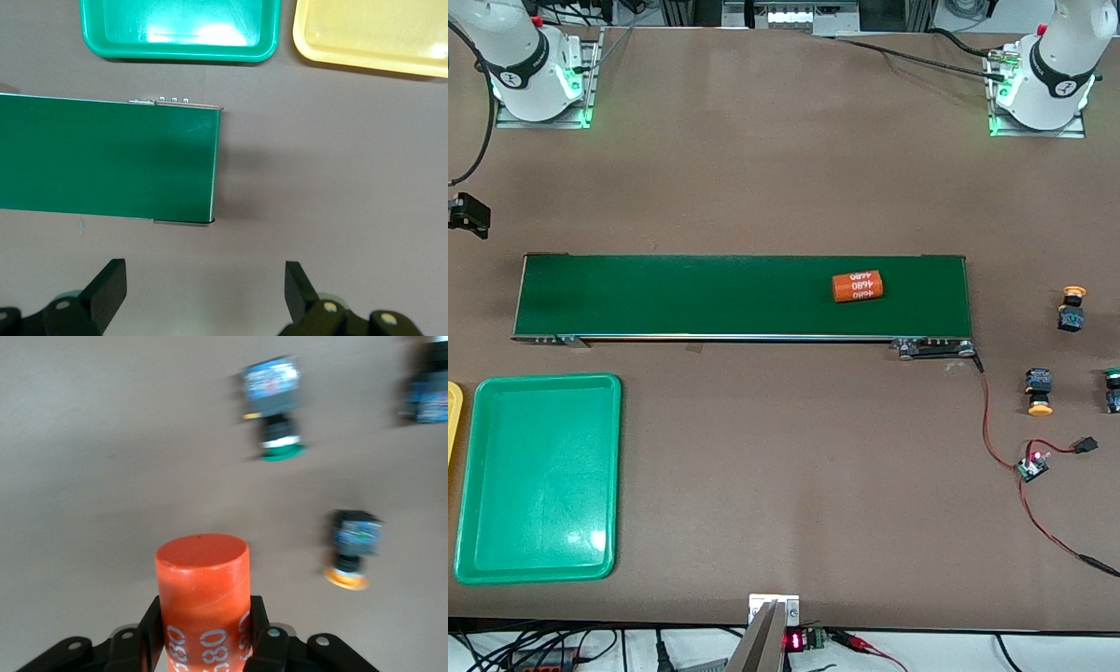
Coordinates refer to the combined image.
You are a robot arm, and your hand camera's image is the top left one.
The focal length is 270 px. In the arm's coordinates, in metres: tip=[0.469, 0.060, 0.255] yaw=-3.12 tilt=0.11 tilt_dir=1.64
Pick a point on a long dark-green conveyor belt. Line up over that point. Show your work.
Long dark-green conveyor belt: at (104, 161)
Going straight down, the gripper lands at: (214, 180)
Gap right in the image ≈ -0.138 m
Gap up in the image ≈ 0.030 m
Image right, in the arm's axes = (cos(yaw), sin(yaw)) = (cos(-3.12), sin(-3.12)) = (-1.000, -0.022)
Image up, in the arm's axes = (-sin(yaw), cos(yaw)) = (0.022, -1.000)
Move = gap right × image right + gap up × image up = -0.138 × (-1.000, -0.022) + 0.030 × (0.022, -1.000) = (0.139, -0.027) m
Goal = tip + move = (0.469, 0.060) + (0.139, -0.027) = (0.608, 0.033) m
Distance to move = √(0.139² + (-0.027)²) = 0.142 m
Already lined up (within 0.02 m)? 0.142 ≥ 0.02, so no
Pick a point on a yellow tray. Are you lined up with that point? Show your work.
Yellow tray: at (371, 34)
Going straight down, the gripper lands at: (214, 180)
Gap right in the image ≈ 0.218 m
Gap up in the image ≈ 0.189 m
Image right, in the arm's axes = (cos(yaw), sin(yaw)) = (cos(-3.12), sin(-3.12)) = (-1.000, -0.022)
Image up, in the arm's axes = (-sin(yaw), cos(yaw)) = (0.022, -1.000)
Move = gap right × image right + gap up × image up = 0.218 × (-1.000, -0.022) + 0.189 × (0.022, -1.000) = (-0.214, -0.194) m
Goal = tip + move = (0.469, 0.060) + (-0.214, -0.194) = (0.255, -0.134) m
Distance to move = √((-0.214)² + (-0.194)²) = 0.289 m
Lined up (within 0.02 m)? 0.289 ≥ 0.02, so no
